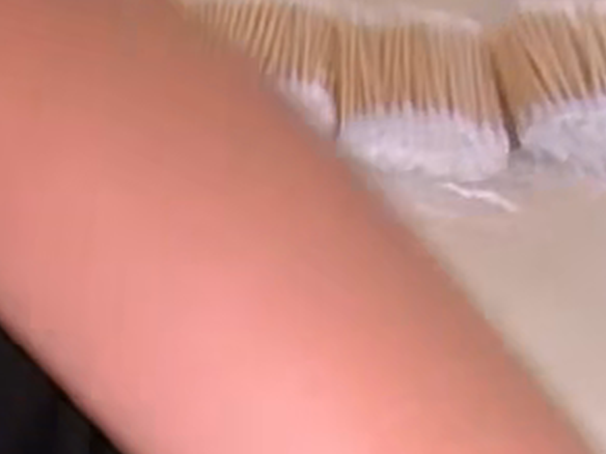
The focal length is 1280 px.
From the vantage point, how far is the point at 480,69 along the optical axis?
0.537 metres

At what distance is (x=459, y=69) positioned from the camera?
1.766 ft

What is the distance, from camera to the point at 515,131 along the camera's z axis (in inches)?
19.97

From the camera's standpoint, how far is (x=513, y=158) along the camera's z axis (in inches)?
20.19

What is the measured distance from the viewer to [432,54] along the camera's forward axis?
536mm

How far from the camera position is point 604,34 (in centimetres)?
54.0

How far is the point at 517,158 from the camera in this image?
20.19 inches

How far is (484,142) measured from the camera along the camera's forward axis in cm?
50.3

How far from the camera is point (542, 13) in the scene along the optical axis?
54.7 centimetres
